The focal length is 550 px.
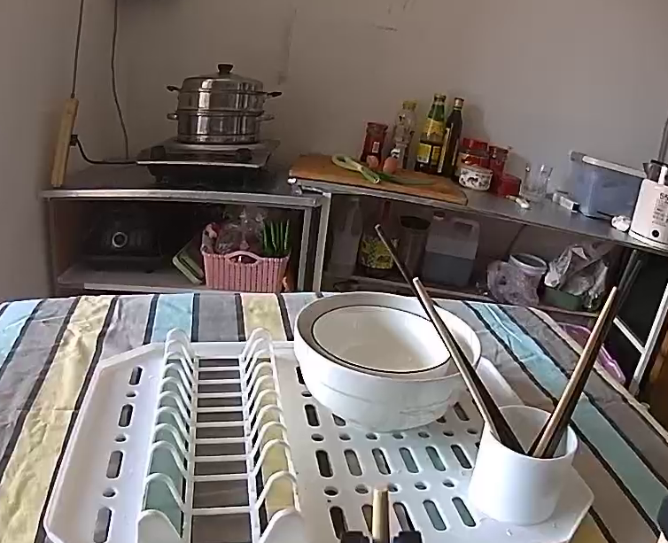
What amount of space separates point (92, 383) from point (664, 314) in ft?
5.004

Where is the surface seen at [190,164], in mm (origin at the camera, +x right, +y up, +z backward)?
(-350, 274, -1295)

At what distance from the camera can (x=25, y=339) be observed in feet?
1.765

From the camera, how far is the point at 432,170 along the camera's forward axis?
66.48 inches

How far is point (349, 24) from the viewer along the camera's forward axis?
161.1cm

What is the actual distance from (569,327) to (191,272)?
1.218m

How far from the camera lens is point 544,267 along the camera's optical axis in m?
1.709

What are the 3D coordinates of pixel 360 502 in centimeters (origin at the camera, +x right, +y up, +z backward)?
(1.7, -16.0, -35.4)

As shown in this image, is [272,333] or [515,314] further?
[515,314]

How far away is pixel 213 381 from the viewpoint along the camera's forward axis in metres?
0.485

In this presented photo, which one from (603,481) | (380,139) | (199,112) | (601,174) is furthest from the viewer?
(380,139)

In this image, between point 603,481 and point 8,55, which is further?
point 8,55

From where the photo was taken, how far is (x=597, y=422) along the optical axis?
19.46 inches

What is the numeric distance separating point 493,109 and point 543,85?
0.627ft

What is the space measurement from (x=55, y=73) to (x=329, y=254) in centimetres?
96.5

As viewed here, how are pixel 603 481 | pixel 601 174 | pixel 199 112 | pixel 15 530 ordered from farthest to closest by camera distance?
pixel 601 174, pixel 199 112, pixel 603 481, pixel 15 530

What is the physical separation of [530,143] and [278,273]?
3.088 ft

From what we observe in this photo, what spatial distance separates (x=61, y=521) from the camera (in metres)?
0.292

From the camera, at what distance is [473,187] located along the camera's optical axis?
1.590 meters

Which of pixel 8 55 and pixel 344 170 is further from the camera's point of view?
pixel 344 170

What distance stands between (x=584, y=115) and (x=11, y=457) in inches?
71.44

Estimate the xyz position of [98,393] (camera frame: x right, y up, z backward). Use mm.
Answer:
(-211, -98, -444)

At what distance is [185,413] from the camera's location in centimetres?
42.7
